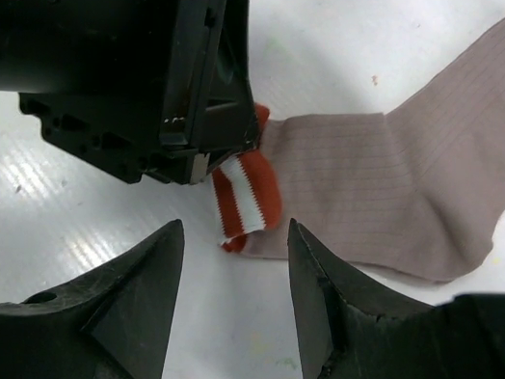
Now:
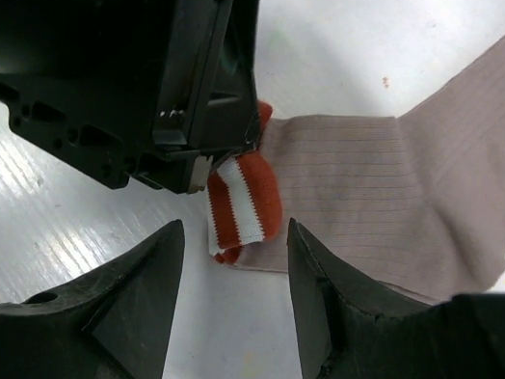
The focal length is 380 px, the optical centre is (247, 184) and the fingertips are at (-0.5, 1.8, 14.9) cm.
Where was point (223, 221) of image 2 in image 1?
[228, 213]
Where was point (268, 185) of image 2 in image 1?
[267, 179]
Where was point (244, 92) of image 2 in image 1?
[241, 97]
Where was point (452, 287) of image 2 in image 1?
[443, 268]
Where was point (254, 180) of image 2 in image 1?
[255, 176]
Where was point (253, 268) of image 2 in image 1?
[258, 256]
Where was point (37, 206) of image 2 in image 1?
[61, 205]
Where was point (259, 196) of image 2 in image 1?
[260, 189]
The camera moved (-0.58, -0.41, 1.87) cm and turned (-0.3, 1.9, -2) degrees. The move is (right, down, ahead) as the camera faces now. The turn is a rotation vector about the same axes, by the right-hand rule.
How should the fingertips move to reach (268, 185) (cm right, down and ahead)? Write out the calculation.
Match in image 1: (267, 179)
Lens distortion: small
Without the rotation = (267, 179) rotated by (0.3, -1.9, 2) degrees = (255, 177)
Disparity in x = 255 - 268 = -13 px
Pixels from centre = 255 - 247 = 8 px
Depth = (focal length * move right - pixels from centre * move ahead) / disparity = (380 * (-0.58) - 8 * 1.87) / (-13) = (-220.4 - 14.96) / (-13) = -235.36 / (-13) = 18.1 cm
Right of the camera = (x - centre x) * depth / focal length = (268 - 247) * 18.1 / 380 = 1.0 cm
Down from the camera = (y - centre y) * depth / focal length = (185 - 184) * 18.1 / 380 = 0.0 cm
Offset = (right, down, depth) - fingertips = (1.0, 0.0, 18.1) - (-0.5, 1.8, 14.9) = (1.5, -1.8, 3.2) cm
Would closing now pinch that exact spot? no
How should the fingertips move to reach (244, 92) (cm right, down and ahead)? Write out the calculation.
Match in image 1: (241, 97)
Lens distortion: small
Without the rotation = (241, 97) rotated by (0.3, -1.9, 2) degrees = (231, 94)
Disparity in x = 231 - 244 = -13 px
Pixels from centre = 231 - 247 = -16 px
Depth = (focal length * move right - pixels from centre * move ahead) / disparity = (380 * (-0.58) - (-16) * 1.87) / (-13) = (-220.4 - (-29.92)) / (-13) = -190.48 / (-13) = 14.7 cm
Right of the camera = (x - centre x) * depth / focal length = (244 - 247) * 14.7 / 380 = -0.1 cm
Down from the camera = (y - centre y) * depth / focal length = (92 - 184) * 14.7 / 380 = -3.6 cm
Offset = (right, down, depth) - fingertips = (-0.1, -3.6, 14.7) - (-0.5, 1.8, 14.9) = (0.4, -5.4, -0.2) cm
Would closing now pinch that exact spot? no
